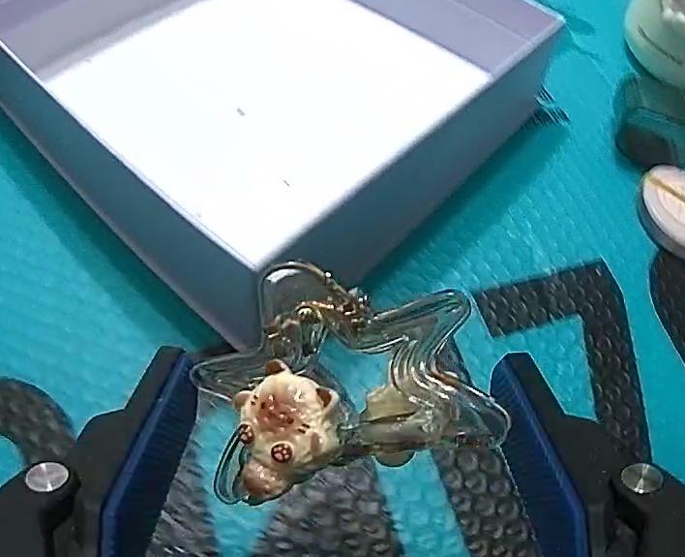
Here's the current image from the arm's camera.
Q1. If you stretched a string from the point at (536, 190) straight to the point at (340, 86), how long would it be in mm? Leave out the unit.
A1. 117

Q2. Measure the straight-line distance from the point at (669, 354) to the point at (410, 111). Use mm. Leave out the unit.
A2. 176

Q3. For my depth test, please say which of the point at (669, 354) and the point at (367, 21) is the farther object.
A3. point at (367, 21)

